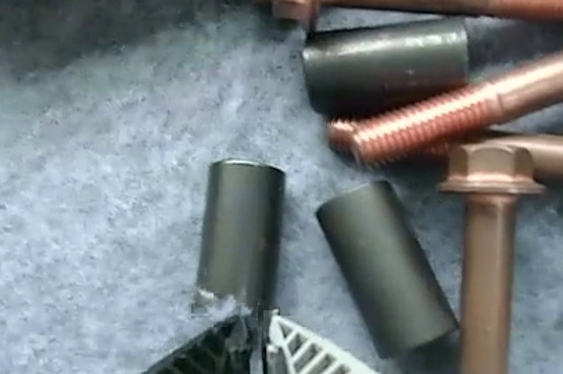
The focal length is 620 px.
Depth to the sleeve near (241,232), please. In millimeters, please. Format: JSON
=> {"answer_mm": 132}
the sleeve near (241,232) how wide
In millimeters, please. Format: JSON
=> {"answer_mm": 17}
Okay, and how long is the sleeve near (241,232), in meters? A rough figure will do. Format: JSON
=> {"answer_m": 0.03}
